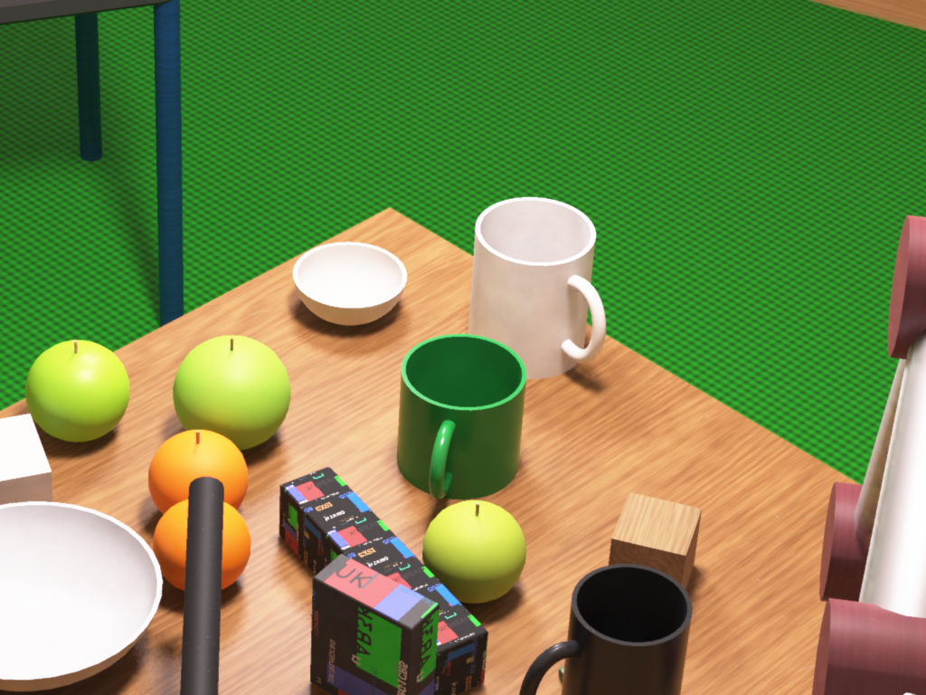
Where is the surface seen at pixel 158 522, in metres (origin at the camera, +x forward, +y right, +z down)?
(1.678, -0.198, 0.114)

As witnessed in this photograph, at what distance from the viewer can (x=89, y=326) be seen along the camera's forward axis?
294.6 centimetres

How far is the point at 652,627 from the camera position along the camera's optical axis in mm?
1581

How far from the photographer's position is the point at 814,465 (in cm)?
182.9

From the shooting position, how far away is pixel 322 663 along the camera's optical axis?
160.9cm

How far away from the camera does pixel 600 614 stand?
1578mm

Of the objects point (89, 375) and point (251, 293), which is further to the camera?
point (251, 293)

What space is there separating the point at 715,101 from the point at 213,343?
174.3cm

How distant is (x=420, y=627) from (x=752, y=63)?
6.805 feet

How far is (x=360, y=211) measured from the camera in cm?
316.5

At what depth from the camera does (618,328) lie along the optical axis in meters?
2.998

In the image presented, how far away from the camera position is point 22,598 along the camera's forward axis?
5.472ft

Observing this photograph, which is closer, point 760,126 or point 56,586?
point 56,586

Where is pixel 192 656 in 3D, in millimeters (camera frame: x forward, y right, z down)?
(1497, -157, 179)

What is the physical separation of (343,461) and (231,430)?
0.285ft

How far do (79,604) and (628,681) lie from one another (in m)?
0.376

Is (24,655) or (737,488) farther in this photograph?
(737,488)
